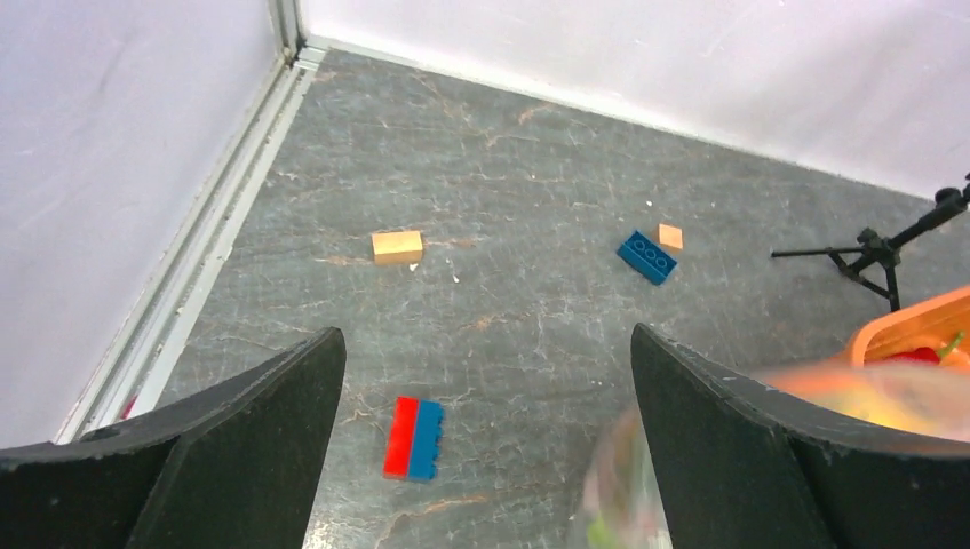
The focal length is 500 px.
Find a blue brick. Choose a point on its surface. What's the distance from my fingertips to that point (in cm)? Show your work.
Where the fingertips would meet: pixel (486, 338), depth ≈ 14.9 cm
Blue brick: pixel (641, 252), depth ≈ 57.7 cm
Forward = object depth - fingertip depth = 57.7 - 14.9 = 42.8 cm
Right of the fingertips ≈ 17.5 cm
Down from the fingertips ≈ -4.6 cm
Total distance = √(forward² + right² + down²) = √(42.8² + 17.5² + (-4.6)²) = 46.5 cm
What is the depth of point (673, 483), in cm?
11.5
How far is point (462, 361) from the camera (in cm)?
48.8
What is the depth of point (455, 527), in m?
0.414
